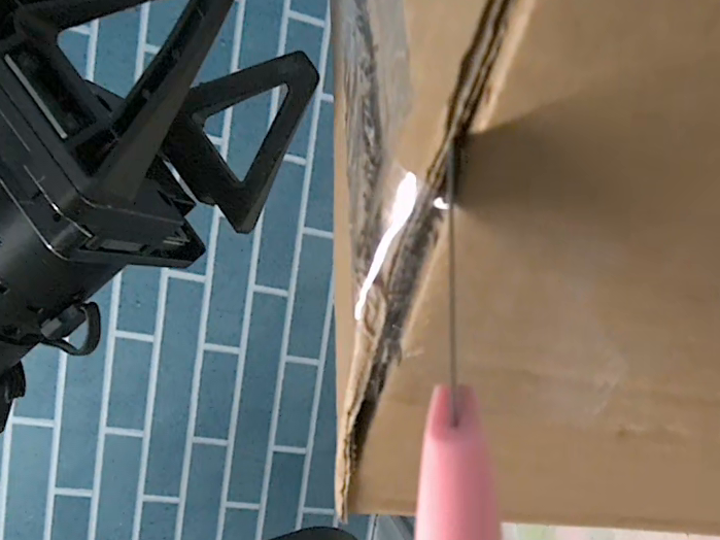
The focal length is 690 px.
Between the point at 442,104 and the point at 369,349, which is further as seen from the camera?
the point at 369,349

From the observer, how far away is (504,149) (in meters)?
0.093

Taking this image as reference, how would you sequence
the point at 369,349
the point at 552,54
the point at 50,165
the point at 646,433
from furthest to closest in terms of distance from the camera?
the point at 50,165
the point at 646,433
the point at 369,349
the point at 552,54

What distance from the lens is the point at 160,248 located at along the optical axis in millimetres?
286

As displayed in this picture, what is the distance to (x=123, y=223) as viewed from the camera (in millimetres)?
245

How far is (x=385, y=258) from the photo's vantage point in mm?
105

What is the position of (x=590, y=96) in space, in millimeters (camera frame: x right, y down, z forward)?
(29, -20, 87)

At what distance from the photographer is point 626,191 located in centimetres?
9.7

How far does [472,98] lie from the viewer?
89 mm

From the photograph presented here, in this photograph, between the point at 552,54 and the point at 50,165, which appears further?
the point at 50,165

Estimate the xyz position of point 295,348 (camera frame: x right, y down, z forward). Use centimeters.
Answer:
(-6.4, 8.3, 75.3)

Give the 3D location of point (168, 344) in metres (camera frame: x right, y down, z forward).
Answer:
(-0.187, 0.076, 0.729)

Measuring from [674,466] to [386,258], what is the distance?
9.2 cm

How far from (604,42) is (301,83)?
0.243 metres

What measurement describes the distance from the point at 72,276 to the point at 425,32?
0.204 meters

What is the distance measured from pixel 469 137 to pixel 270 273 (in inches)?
26.11

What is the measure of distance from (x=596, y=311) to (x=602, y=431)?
35 mm

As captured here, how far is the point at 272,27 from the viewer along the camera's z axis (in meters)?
0.745

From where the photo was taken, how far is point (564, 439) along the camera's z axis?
0.139 meters

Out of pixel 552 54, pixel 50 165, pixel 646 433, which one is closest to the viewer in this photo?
pixel 552 54

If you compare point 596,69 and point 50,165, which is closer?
point 596,69

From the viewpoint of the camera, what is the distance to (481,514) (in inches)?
3.13

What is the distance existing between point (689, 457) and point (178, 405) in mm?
646
